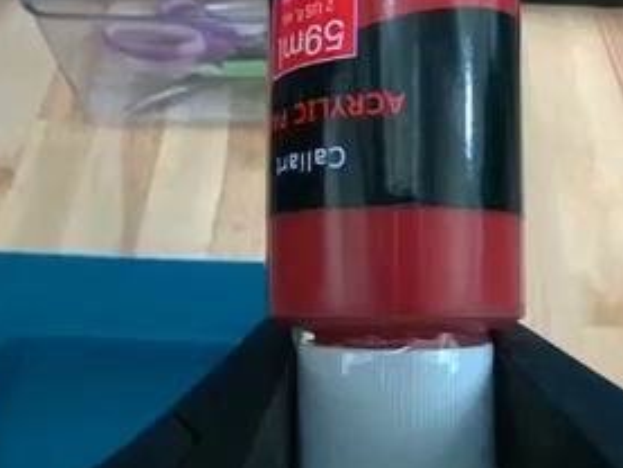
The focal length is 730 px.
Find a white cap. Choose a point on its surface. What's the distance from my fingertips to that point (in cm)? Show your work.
Where the fingertips would meet: at (402, 358), depth ≈ 10.9 cm
White cap: at (396, 403), depth ≈ 8.3 cm
Forward = object depth - fingertip depth = 8.3 - 10.9 = -2.6 cm
Right of the fingertips ≈ -0.3 cm
Down from the fingertips ≈ 0.1 cm
Total distance = √(forward² + right² + down²) = √((-2.6)² + (-0.3)² + 0.1²) = 2.6 cm
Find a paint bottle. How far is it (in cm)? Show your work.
Location: (396, 282)
Edge pixels: (271, 183), (518, 183)
Size in pixels = 518 - 271 = 247 px
True size ≈ 3.0 cm
Depth = focal length × true size / size in pixels = 730 × 3.0 / 247 = 8.9 cm
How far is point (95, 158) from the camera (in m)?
0.486
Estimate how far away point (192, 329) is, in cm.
39.9
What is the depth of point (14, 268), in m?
0.363
